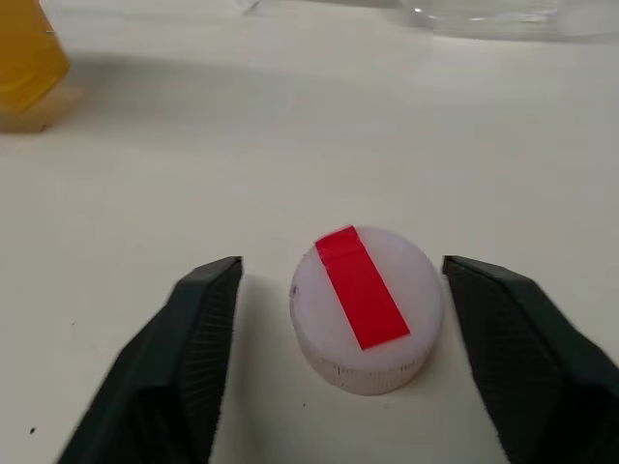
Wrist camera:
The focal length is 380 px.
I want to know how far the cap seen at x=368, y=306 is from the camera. Its depth is about 3.3 inches.
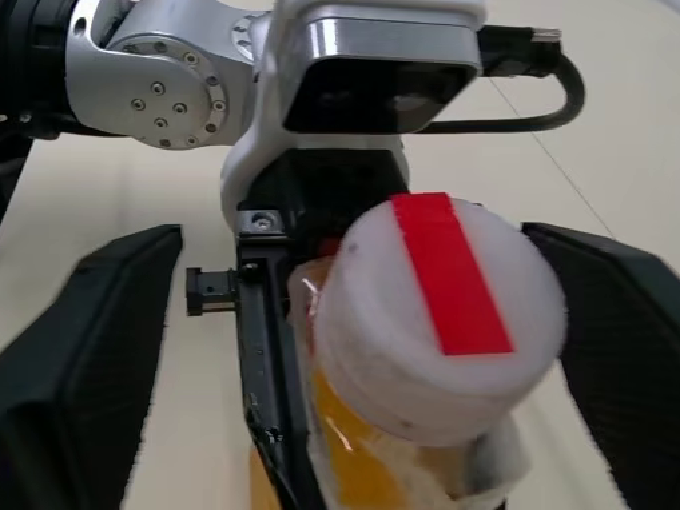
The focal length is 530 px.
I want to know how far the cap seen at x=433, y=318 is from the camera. Its depth is about 2.9 inches.
